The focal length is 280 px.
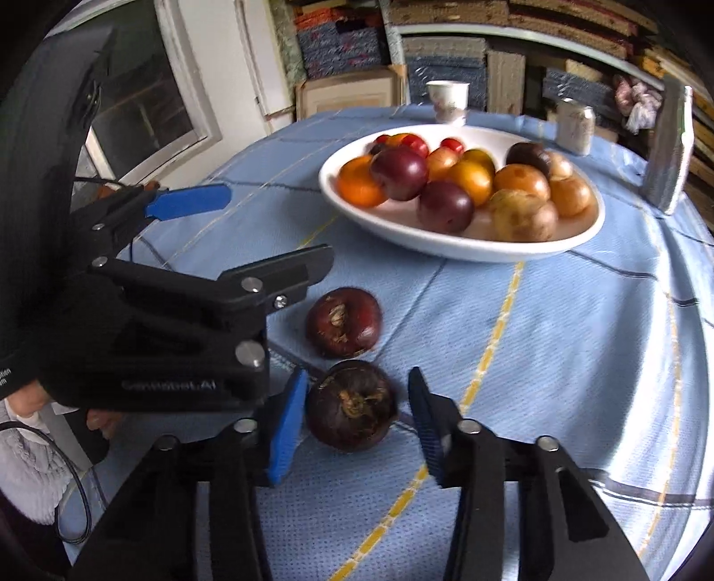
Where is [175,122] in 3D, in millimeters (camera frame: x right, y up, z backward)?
(-900, 896, -896)

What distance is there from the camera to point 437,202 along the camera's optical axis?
161 millimetres

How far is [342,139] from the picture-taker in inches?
15.84

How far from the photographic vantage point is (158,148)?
0.898 meters

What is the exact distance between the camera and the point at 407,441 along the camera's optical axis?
11.1cm

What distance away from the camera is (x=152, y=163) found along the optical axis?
89.6cm

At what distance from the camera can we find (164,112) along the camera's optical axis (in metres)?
0.822

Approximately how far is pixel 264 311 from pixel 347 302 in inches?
2.67

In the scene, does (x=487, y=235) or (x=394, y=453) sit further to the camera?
(x=487, y=235)

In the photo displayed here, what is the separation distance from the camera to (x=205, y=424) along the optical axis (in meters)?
0.128

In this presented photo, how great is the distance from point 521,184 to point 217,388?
0.207 metres

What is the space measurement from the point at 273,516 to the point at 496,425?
4.31 inches

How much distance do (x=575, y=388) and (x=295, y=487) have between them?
0.482 feet

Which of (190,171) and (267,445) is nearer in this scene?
(267,445)

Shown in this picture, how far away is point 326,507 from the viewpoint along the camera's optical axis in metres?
0.094

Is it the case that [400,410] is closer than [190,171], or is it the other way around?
[400,410]

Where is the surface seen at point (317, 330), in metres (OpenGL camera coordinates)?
(-0.021, -0.013, -0.140)

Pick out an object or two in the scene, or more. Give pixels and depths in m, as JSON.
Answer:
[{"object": "mangosteen", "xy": [350, 414], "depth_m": 0.105}]
